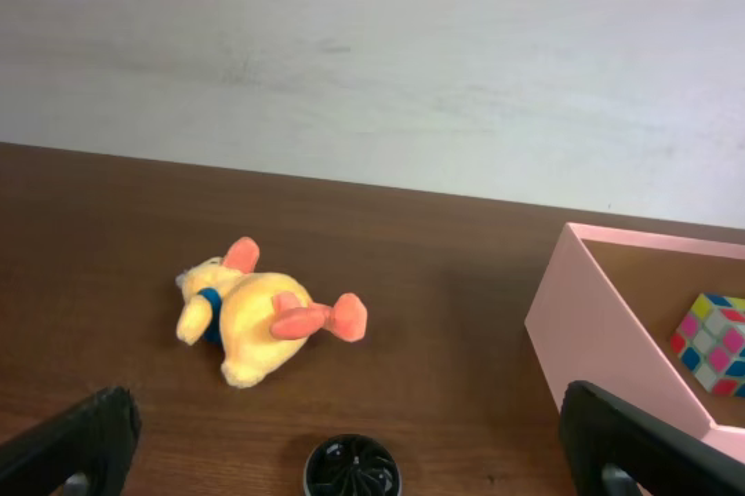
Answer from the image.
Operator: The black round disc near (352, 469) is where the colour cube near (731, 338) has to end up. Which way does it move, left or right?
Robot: Left.
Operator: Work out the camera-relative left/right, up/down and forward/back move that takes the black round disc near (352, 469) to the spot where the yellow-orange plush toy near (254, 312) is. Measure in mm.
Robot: Left by 64 mm, up by 77 mm, forward by 55 mm.
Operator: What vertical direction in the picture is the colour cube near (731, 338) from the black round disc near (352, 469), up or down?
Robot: Up.
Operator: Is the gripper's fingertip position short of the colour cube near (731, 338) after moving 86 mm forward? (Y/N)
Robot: Y.
